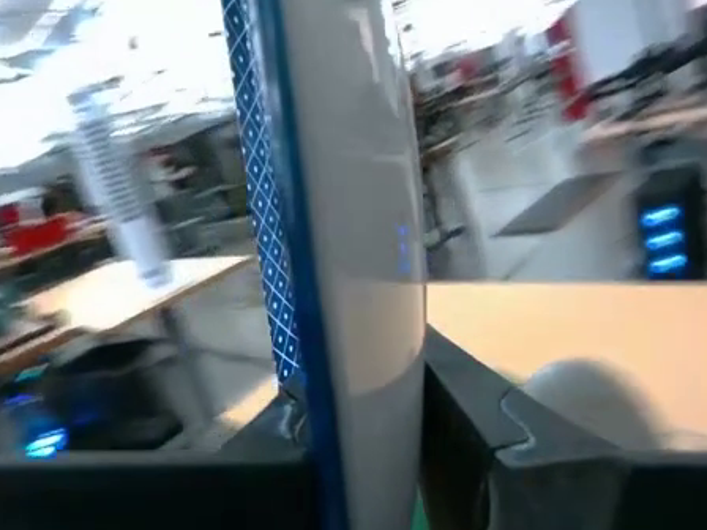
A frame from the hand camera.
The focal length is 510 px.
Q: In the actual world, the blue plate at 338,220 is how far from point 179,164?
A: about 4.4 meters
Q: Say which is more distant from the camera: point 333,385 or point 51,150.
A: point 51,150
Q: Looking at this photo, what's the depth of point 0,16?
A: about 3.7 meters
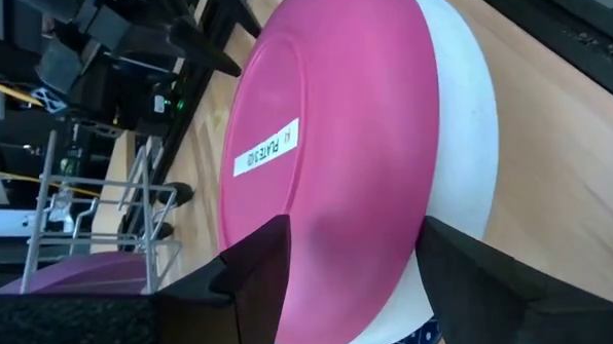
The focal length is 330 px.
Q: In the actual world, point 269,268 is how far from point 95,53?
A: about 0.2 meters
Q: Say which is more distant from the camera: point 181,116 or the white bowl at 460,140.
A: point 181,116
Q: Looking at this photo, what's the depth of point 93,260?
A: about 0.3 meters
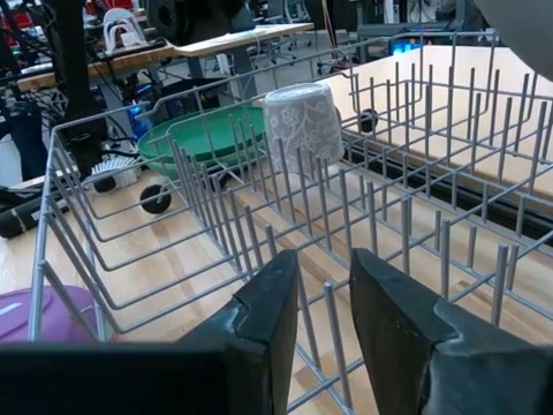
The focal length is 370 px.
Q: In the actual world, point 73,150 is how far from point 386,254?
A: about 0.6 meters
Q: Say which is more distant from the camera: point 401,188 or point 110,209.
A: point 110,209
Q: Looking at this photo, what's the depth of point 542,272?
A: about 0.3 meters
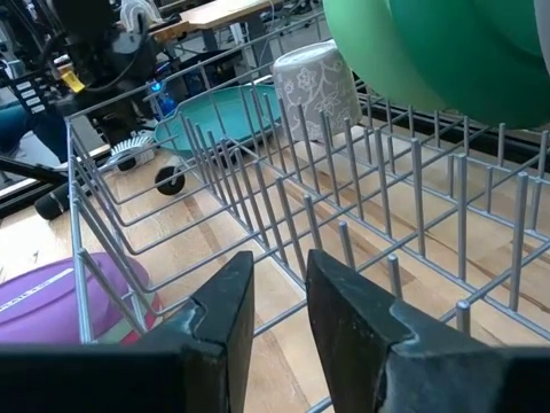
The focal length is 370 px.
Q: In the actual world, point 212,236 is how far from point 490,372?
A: about 0.4 meters
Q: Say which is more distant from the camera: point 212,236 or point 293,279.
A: point 212,236
